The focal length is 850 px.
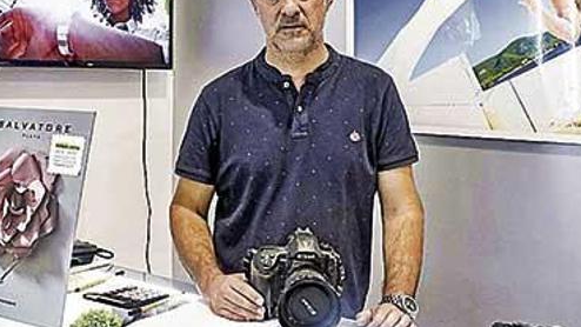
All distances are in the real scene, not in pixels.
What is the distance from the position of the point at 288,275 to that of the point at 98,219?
1731 mm

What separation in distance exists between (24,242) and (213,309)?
382 mm

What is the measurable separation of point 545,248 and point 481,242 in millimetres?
205

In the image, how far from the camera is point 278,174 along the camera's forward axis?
212cm

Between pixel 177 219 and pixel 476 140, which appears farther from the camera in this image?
pixel 476 140

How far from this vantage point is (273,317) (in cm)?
156

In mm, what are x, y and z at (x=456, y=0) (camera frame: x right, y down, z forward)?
(527, -518, 2730)

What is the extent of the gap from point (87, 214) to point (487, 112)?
1.42m

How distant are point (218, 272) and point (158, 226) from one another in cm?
153

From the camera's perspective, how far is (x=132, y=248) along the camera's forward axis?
3238 mm

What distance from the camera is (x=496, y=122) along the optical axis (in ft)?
8.87

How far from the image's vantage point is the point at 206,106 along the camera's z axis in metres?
2.19

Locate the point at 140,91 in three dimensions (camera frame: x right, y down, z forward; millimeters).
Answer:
(-576, -278, 3219)

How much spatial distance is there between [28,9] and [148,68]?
0.60 meters

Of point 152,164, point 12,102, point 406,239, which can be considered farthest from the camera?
point 152,164

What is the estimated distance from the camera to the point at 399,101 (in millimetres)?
2200

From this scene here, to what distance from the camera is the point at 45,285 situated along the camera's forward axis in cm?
153

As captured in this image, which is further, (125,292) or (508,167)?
(508,167)

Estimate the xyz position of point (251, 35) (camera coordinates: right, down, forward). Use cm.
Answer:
(-15, -49, 321)

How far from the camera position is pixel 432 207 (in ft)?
9.49

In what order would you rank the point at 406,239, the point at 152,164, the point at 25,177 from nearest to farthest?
the point at 25,177 < the point at 406,239 < the point at 152,164

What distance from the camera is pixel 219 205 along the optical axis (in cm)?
222

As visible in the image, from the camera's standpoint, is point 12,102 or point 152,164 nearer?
point 12,102
